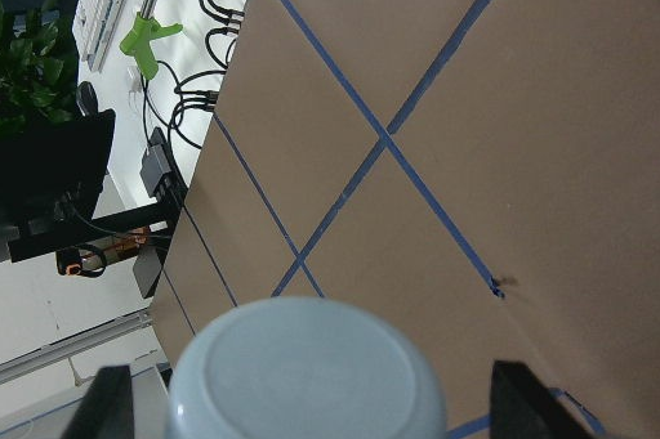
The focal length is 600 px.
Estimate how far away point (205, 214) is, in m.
0.940
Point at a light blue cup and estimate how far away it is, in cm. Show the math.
Pixel: (293, 384)
Opposite edges: (172, 384), (437, 384)
Size in the image = 437 - 172 = 265 px
Physical size ≈ 5.5 cm
Depth = focal length · physical size / size in the image = 600 · 5.5 / 265 = 12.5 cm
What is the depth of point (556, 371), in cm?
44.7
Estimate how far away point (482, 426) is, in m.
0.531
